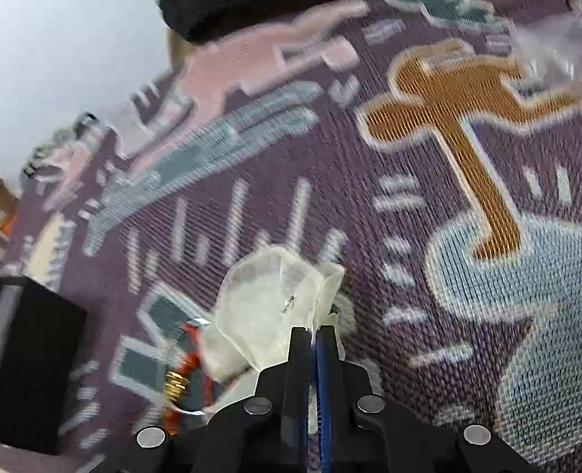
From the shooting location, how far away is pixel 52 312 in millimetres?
191

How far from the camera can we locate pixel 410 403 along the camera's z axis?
0.113 m

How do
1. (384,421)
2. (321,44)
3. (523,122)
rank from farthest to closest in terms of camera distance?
1. (321,44)
2. (523,122)
3. (384,421)

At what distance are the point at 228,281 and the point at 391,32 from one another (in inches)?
10.14

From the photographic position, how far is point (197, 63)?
33.4cm

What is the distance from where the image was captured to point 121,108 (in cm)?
37.9

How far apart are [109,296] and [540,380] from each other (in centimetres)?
25.5

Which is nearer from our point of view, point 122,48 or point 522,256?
point 522,256

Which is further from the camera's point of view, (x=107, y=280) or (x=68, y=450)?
(x=107, y=280)

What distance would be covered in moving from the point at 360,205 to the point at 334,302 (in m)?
0.054

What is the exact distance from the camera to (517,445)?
8.6cm

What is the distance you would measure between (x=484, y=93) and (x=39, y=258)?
44.4 centimetres

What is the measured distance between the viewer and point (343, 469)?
61mm

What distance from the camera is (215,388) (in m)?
0.148

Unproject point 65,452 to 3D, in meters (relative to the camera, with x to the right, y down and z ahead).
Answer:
(-0.157, 0.144, 0.161)

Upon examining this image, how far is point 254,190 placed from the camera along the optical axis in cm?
21.3

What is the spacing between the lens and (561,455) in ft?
0.247

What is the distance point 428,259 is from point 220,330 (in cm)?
9.8

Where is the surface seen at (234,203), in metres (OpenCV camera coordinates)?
(-0.036, -0.021, 0.214)

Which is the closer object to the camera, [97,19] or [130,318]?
[130,318]

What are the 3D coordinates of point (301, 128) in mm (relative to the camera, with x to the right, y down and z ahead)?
(7, -74, 229)

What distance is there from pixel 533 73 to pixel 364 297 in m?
0.171

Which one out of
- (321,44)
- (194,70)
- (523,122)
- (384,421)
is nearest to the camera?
(384,421)
